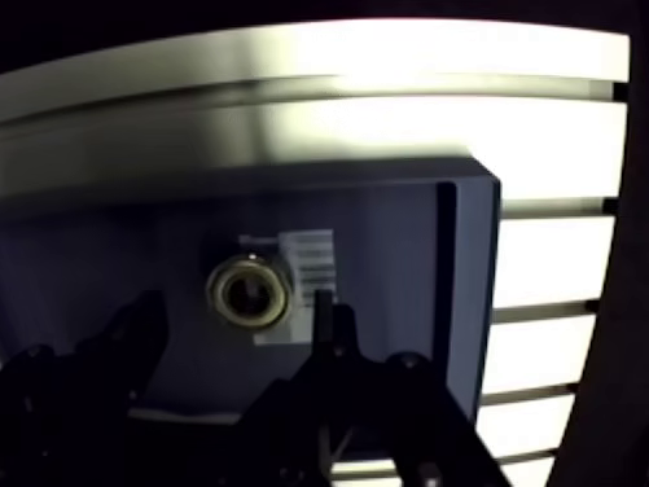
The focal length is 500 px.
Tell me if point x=132, y=113 is nearer to the camera than 10 centimetres.
Answer:
Nope
In this picture, how far from the camera is point x=587, y=73?
Answer:
16.7 centimetres
How far from the camera would you say point x=470, y=294 is?
Answer:
17.2 centimetres
What's the distance from my viewpoint to point x=218, y=150?
Answer:
18.1 centimetres
Give the depth of point x=430, y=214 relative to the camera.
Answer:
18.4 centimetres
How far is point x=178, y=91 from where the picture was taken?
Answer:
17.6 centimetres
Can you measure point x=587, y=73 to point x=178, y=91?
Answer:
15.9 centimetres
How far is point x=470, y=294 located from point x=330, y=224?
Answer:
5.7 centimetres
